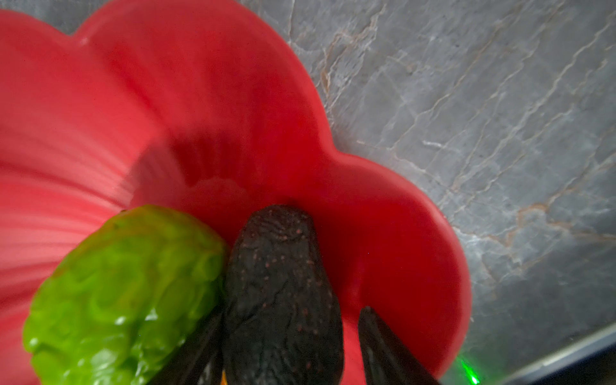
If a cover slid in from the right edge of the image, would the dark avocado be hidden before or after the bumpy green fruit at (127, 293)?
Answer:
Before.
Looking from the camera, where would a wedge on the bumpy green fruit at (127, 293) stop it from drifting sideways into the dark avocado, right or left?
Answer:
Right.
